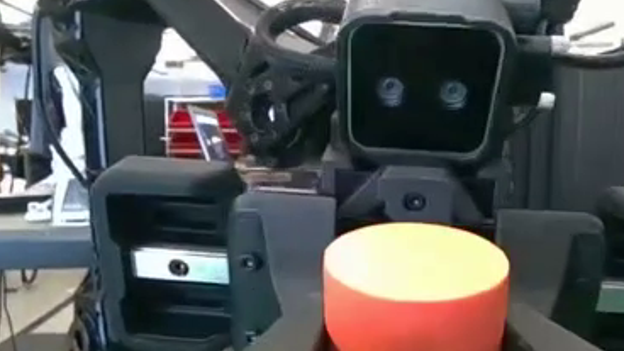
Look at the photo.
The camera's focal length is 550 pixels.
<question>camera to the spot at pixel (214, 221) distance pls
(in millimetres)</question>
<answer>approx. 163 millimetres</answer>
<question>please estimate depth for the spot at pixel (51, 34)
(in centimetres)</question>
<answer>approx. 43.8 centimetres</answer>
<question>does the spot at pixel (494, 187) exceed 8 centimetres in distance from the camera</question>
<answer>yes</answer>
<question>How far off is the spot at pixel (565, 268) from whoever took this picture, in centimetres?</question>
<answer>approx. 13.5 centimetres</answer>
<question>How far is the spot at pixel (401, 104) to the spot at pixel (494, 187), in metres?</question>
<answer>approx. 0.037 metres</answer>
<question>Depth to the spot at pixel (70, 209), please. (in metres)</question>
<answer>approx. 0.890 metres</answer>
